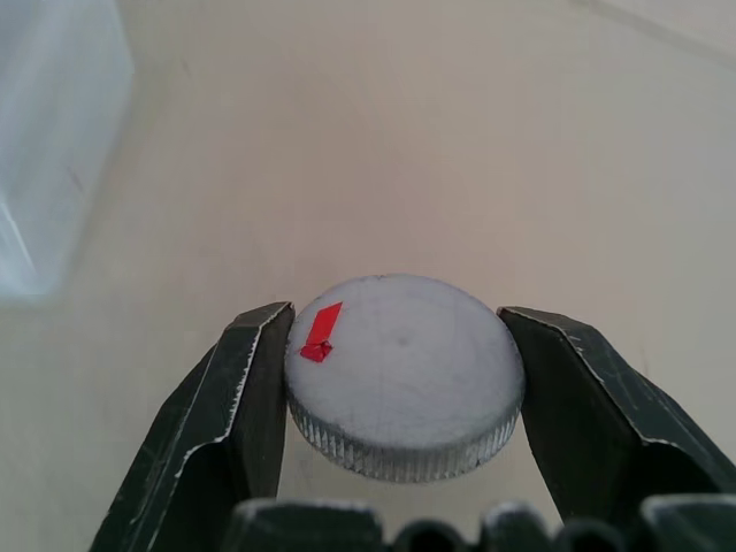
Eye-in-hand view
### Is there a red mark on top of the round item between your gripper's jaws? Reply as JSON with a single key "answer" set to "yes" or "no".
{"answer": "yes"}

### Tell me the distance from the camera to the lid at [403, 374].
8.1 cm.

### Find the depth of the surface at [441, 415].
7.5 cm.

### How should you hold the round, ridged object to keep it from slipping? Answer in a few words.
Grip firmly on opposite sides

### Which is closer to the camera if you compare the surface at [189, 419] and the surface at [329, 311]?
The surface at [189, 419].

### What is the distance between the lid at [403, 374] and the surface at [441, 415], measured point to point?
1.0 cm.

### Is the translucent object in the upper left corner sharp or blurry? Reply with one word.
Blurry

